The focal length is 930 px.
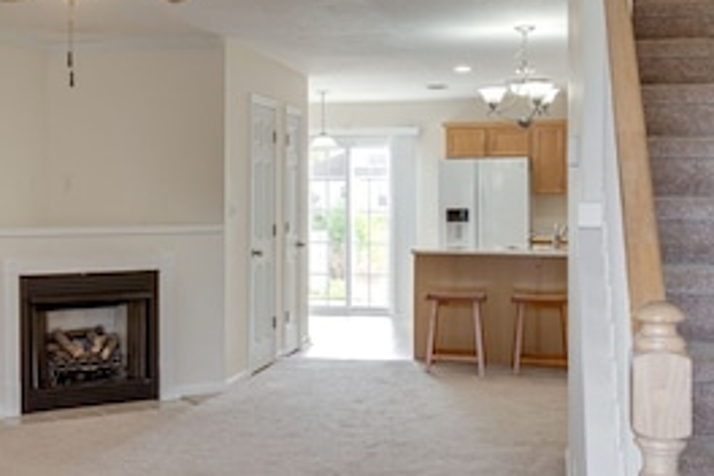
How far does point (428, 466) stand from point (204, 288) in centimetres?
228

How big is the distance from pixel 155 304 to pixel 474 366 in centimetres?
262

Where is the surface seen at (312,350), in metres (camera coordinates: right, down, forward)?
(-0.41, 0.98, 8.15)

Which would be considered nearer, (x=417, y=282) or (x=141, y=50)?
(x=141, y=50)

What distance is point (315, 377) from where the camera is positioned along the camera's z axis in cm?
691

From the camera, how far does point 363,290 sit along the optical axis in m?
11.0

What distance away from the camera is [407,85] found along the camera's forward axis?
9.30 m

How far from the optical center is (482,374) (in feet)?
23.0

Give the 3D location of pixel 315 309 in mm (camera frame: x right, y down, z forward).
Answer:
(-523, 840, 10941)

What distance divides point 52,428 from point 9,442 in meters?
0.37

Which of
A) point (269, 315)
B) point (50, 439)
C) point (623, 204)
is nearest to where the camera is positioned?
point (623, 204)

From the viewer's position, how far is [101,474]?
443cm

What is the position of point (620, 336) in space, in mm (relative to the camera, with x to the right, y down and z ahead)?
(512, 194, 1909)

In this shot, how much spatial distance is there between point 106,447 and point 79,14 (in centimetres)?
260

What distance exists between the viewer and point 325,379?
683 cm

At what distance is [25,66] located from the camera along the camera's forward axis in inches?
242

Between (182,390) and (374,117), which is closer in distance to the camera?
(182,390)

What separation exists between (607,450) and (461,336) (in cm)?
551

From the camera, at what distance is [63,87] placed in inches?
253

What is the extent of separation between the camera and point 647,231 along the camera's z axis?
1.53 meters

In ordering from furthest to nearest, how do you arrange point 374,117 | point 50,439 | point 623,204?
point 374,117
point 50,439
point 623,204

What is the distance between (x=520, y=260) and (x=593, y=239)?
4806 millimetres

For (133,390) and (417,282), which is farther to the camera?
(417,282)
